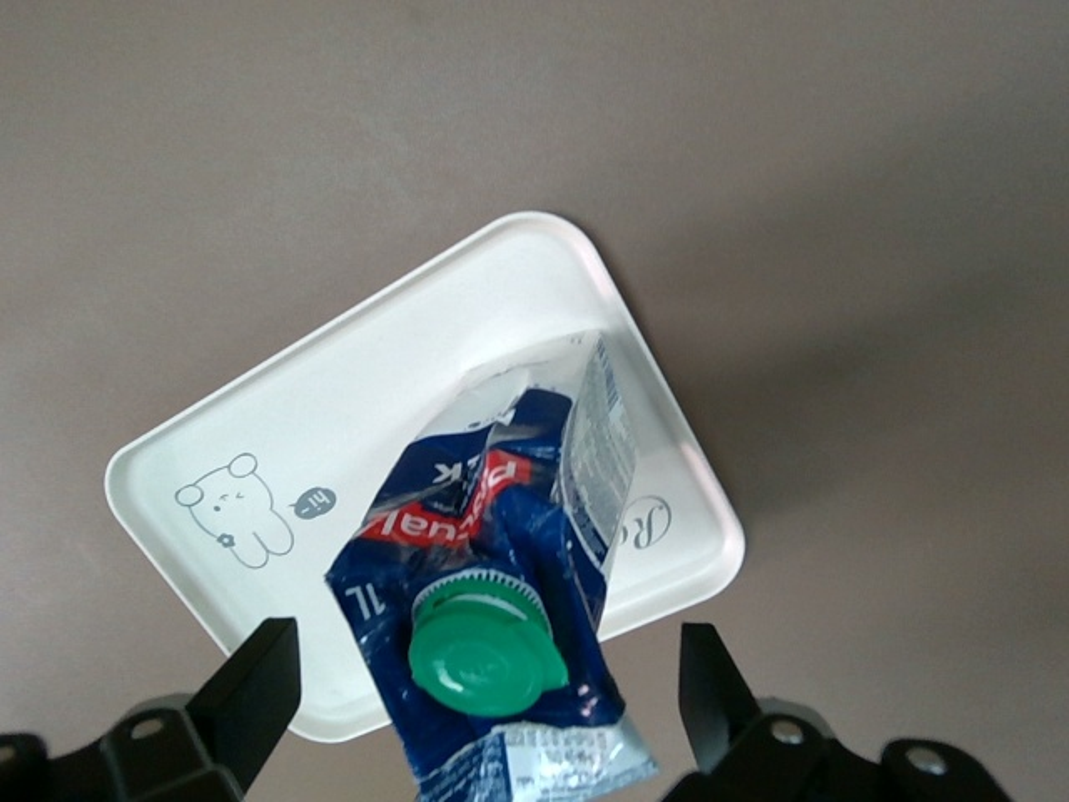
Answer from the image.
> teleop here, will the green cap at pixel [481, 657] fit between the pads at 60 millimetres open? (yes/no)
Yes
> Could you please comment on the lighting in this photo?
The lighting is rather dim, with a soft shadow across the surface on the right.
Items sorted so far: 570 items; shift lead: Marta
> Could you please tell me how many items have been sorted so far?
So far, 570 items have been sorted.
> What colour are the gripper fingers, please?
Mostly black.
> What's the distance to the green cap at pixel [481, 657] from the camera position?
Around 133 millimetres
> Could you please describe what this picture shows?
A crumpled, mostly dark blue carton with a green cap lies across a white tray with a cartoon animal drawn on it, on a plain greyish-brown surface, with two black gripper fingers at the bottom edge.
